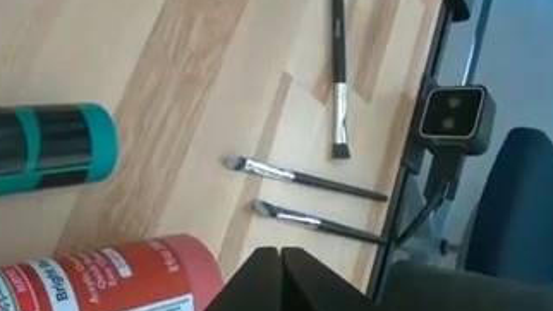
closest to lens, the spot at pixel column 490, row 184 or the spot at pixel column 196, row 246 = spot at pixel column 196, row 246
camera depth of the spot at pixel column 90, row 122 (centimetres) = 21.6
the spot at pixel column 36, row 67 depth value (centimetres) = 23.1
